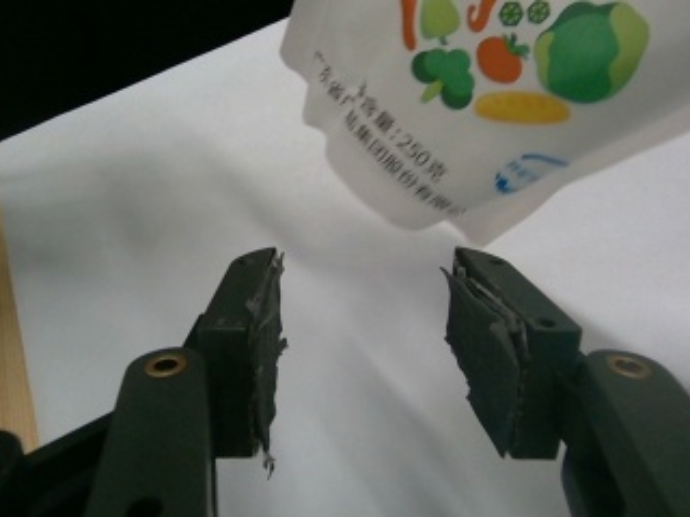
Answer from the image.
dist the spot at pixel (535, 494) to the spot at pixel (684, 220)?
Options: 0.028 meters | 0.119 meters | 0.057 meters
0.119 meters
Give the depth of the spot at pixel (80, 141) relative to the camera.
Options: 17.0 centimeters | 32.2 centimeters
32.2 centimeters
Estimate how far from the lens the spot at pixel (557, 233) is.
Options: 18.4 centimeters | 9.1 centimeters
18.4 centimeters
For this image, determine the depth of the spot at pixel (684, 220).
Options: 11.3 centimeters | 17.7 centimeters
17.7 centimeters
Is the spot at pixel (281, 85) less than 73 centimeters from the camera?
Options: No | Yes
Yes
